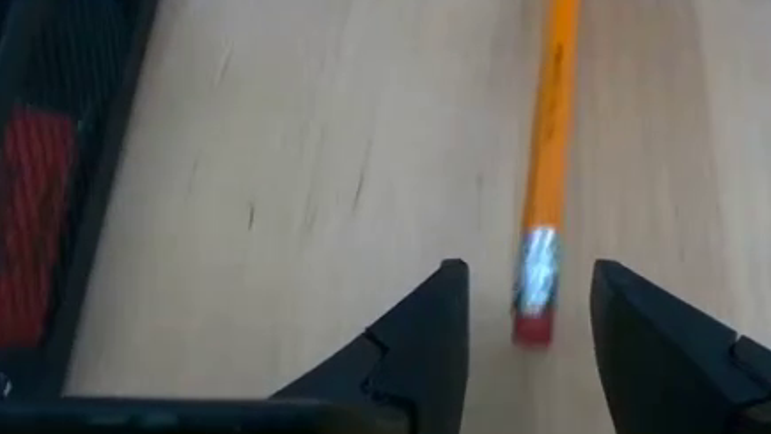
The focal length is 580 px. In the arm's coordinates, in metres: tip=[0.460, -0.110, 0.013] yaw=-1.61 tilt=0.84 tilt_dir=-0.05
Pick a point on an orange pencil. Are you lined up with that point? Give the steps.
Orange pencil: at (537, 275)
Spot straight below the gripper: (513, 309)
Error right in the image ≈ 0.006 m
Error up in the image ≈ 0.006 m
Image right, in the arm's axes = (cos(yaw), sin(yaw)) = (cos(-1.61), sin(-1.61)) = (-0.039, -0.999)
Image up, in the arm's axes = (-sin(yaw), cos(yaw)) = (0.999, -0.039)
Move = error right · image right + error up · image up = 0.006 · (-0.039, -0.999) + 0.006 · (0.999, -0.039) = (0.006, -0.006) m
New position = tip + move = (0.460, -0.110) + (0.006, -0.006) = (0.466, -0.116) m
Length of the move = √(0.006² + (-0.006)²) = 0.008 m
Lined up (within 0.02 m)? 0.008 < 0.02, so yes
